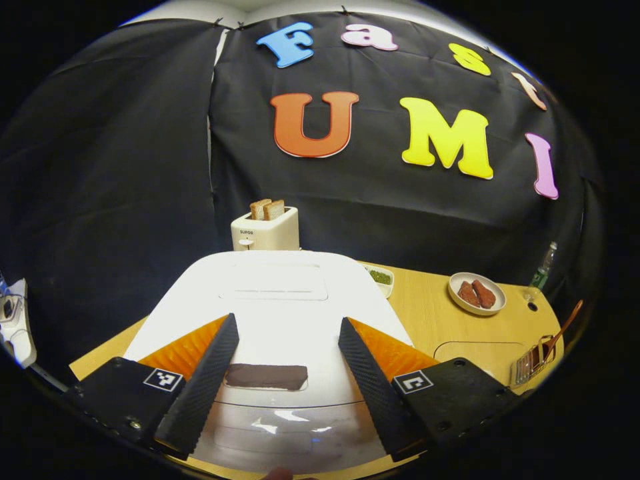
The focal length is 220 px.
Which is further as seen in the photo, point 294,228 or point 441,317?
point 294,228

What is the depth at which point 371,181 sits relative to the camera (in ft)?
2.052

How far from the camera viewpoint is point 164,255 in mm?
586

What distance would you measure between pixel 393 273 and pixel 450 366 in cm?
54.4

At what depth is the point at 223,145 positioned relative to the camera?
2.176ft

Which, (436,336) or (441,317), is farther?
(441,317)

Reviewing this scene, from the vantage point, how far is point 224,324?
0.126m

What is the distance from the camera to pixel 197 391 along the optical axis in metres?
0.060

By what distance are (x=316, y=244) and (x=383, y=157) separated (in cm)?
39.3

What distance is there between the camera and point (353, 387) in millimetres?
106

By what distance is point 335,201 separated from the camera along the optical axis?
0.666 meters

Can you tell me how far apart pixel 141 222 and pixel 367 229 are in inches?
29.04

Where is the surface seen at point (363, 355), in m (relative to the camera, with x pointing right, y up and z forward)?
(0.027, -0.075, 0.104)

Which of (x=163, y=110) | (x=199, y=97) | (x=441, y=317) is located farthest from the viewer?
(x=199, y=97)

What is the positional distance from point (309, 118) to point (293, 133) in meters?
0.080

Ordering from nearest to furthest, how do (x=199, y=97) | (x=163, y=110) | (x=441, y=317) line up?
(x=441, y=317)
(x=163, y=110)
(x=199, y=97)

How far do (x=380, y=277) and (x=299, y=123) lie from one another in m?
0.597

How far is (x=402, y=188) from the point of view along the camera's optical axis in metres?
0.612

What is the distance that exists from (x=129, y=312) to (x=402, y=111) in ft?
3.931

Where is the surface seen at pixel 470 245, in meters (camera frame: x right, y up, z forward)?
(0.529, -0.017, 0.610)

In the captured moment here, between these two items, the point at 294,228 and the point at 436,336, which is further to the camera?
the point at 294,228

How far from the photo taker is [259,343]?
14.3 cm

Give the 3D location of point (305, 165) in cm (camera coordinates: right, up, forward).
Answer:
(-4.4, 27.3, 64.9)
